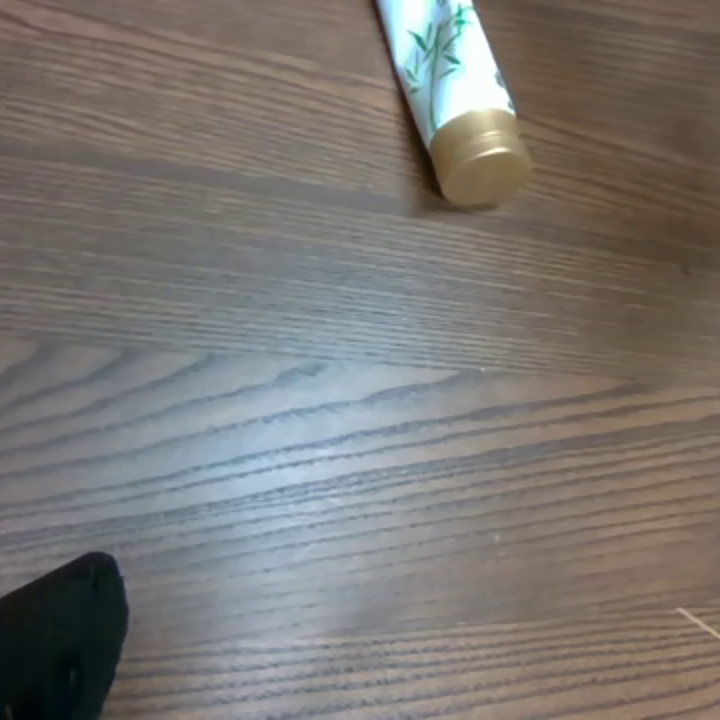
Suppose you drive the end effector forward by 7 inches. Would you still come up short of the Pantene tube? Answer: Yes
To line the hand up with the Pantene tube, how far left or right, and how far up or down? Reply in plain English. Answer: Shift 0.3 inches left and 2.6 inches up.
